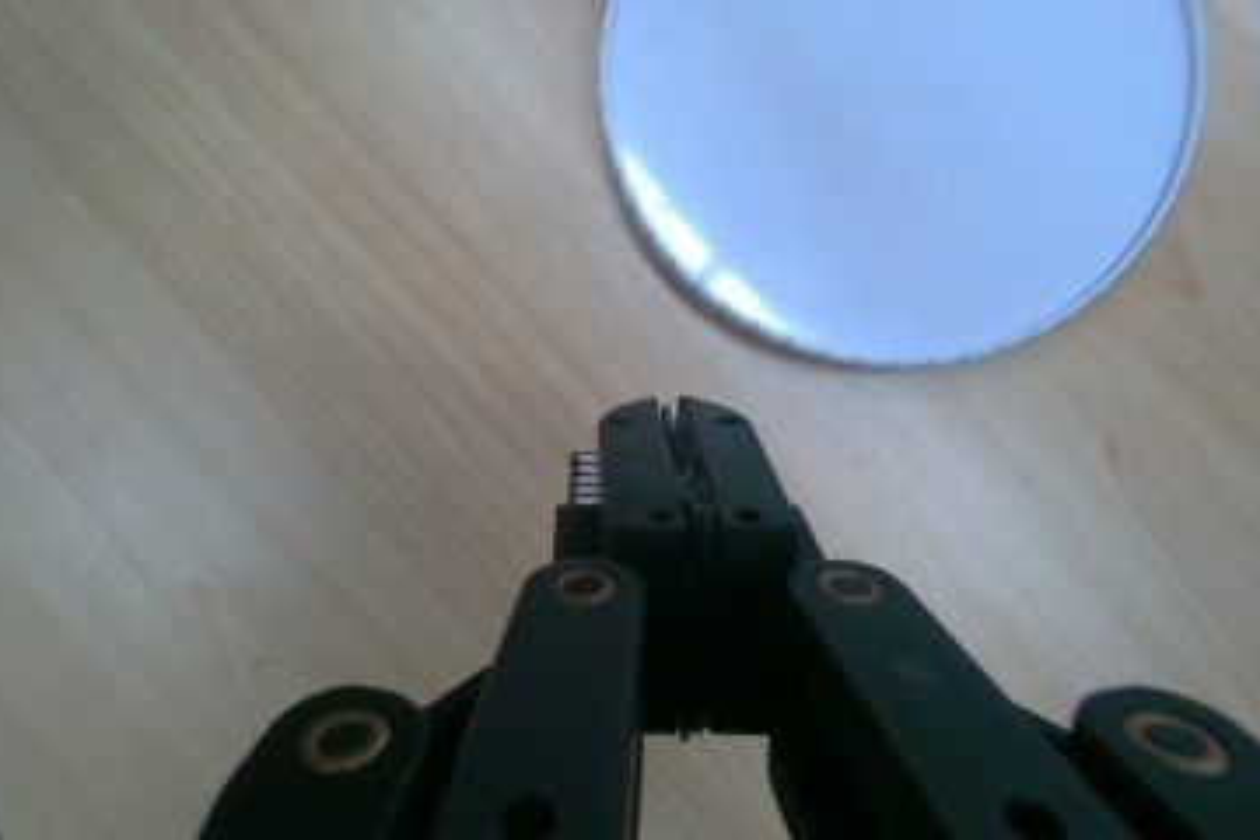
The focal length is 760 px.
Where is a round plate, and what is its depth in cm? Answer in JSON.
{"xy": [901, 166], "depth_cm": 21.8}
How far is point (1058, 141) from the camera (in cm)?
21.7
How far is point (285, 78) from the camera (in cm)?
23.4
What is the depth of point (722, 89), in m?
0.220
